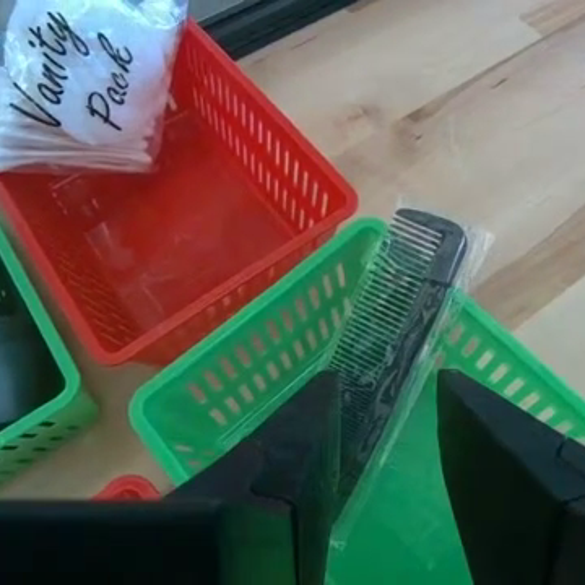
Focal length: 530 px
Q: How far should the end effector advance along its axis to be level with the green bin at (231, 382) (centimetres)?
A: 8.1 centimetres.
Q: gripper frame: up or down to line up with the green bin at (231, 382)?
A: Down.
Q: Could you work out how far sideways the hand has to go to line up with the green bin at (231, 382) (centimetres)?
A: Left 5.5 centimetres.
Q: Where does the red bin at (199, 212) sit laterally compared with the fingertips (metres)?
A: Left 0.087 metres.
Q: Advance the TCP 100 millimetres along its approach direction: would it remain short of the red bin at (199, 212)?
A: Yes.
